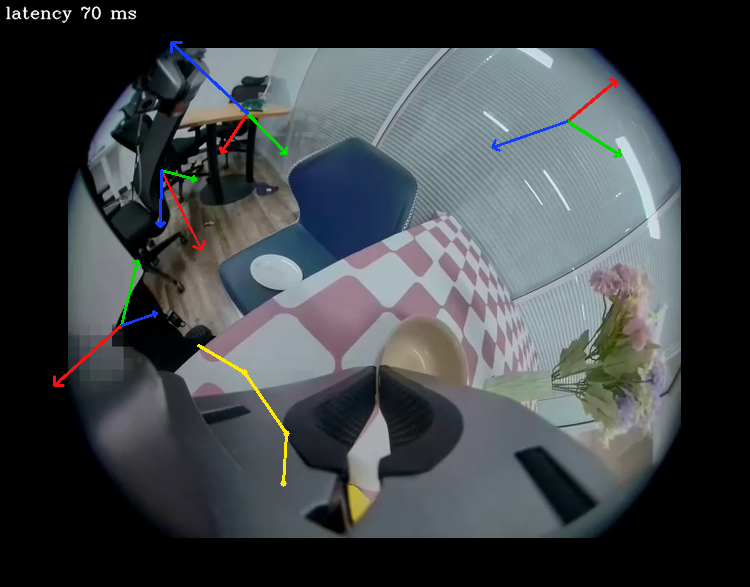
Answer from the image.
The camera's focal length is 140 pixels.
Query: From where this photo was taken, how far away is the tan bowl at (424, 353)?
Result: The distance between the lens and the tan bowl at (424, 353) is 15.6 centimeters.
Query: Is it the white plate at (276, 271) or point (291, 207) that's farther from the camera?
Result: When the white plate at (276, 271) and point (291, 207) are compared by camera distance, the farther is point (291, 207).
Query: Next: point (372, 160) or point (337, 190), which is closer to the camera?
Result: Of point (372, 160) and point (337, 190), the camera is closer to point (372, 160).
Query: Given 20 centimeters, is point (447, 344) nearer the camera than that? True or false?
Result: true
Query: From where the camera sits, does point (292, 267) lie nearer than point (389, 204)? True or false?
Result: false
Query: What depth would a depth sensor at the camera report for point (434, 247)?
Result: By my estimate, point (434, 247) is 34.6 centimeters from the camera.
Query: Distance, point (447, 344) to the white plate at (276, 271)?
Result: The vector from point (447, 344) to the white plate at (276, 271) has a length of 52.6 centimeters.
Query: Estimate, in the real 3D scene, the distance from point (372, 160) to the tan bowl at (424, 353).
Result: Straight-line distance, point (372, 160) to the tan bowl at (424, 353): 50.9 centimeters.
